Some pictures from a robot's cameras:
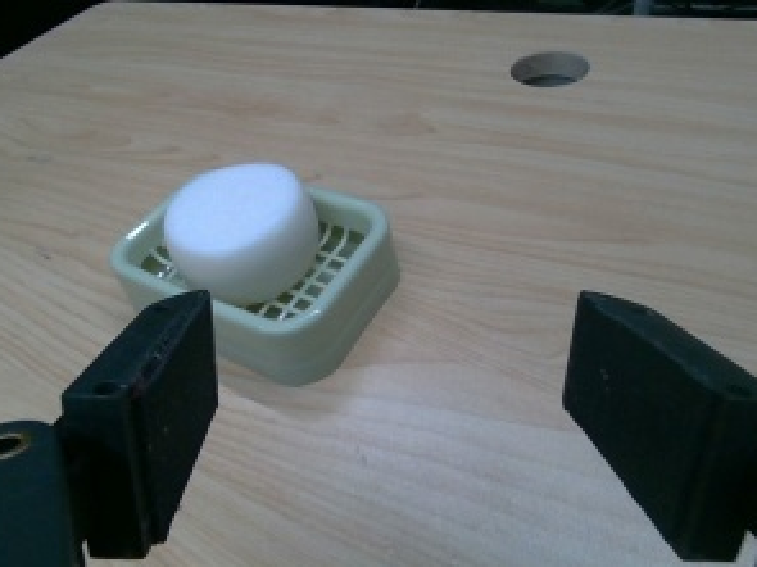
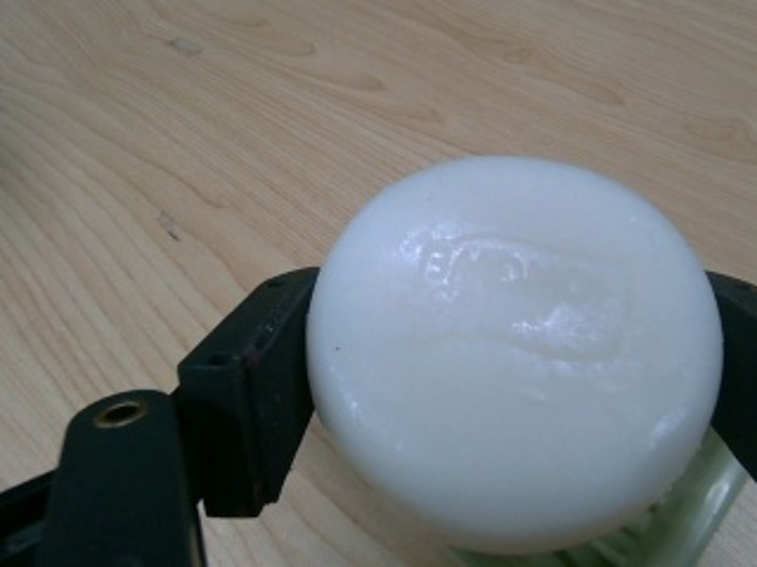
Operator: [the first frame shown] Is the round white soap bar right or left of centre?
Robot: Left.
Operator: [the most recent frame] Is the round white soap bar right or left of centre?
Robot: Right.
